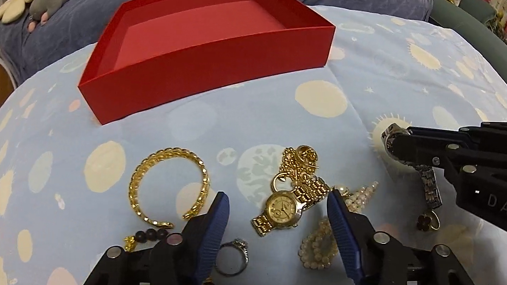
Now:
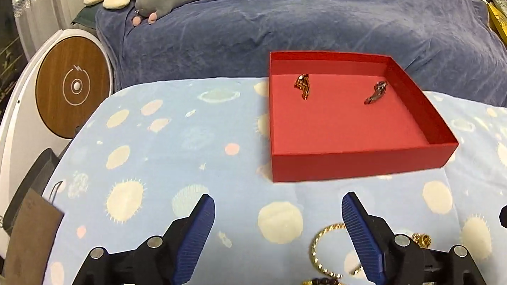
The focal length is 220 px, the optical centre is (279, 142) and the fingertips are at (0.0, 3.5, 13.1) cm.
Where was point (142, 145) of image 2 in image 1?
[16, 134]
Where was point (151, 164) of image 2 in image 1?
[19, 149]
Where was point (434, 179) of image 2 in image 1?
[313, 79]
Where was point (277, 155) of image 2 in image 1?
[85, 84]
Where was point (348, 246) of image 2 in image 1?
[182, 178]
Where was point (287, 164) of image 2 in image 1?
[100, 93]
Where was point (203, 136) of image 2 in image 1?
[56, 104]
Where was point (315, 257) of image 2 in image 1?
[135, 202]
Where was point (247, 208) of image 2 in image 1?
[77, 160]
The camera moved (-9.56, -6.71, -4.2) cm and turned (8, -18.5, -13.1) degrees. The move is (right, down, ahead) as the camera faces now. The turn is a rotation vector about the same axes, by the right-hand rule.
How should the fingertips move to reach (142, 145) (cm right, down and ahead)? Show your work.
Match in image 1: (16, 134)
Lens distortion: too large to triangulate
Depth by eye ≈ 28.6 cm
Right of the camera ≈ -20.7 cm
Down from the camera ≈ 0.5 cm
From the fingertips = (right, down, depth) − fingertips = (-20.7, 0.5, 28.6) − (0.0, 3.5, 13.1) = (-20.7, -3.0, 15.5) cm
If I closed now, would that point be between the fingertips? no
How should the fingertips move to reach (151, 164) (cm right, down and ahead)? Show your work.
Match in image 1: (19, 149)
Lens distortion: too large to triangulate
Depth by eye ≈ 26.1 cm
Right of the camera ≈ -17.4 cm
Down from the camera ≈ 3.1 cm
From the fingertips = (right, down, depth) − fingertips = (-17.4, 3.1, 26.1) − (0.0, 3.5, 13.1) = (-17.4, -0.4, 13.0) cm
If I closed now, would that point be between the fingertips? no
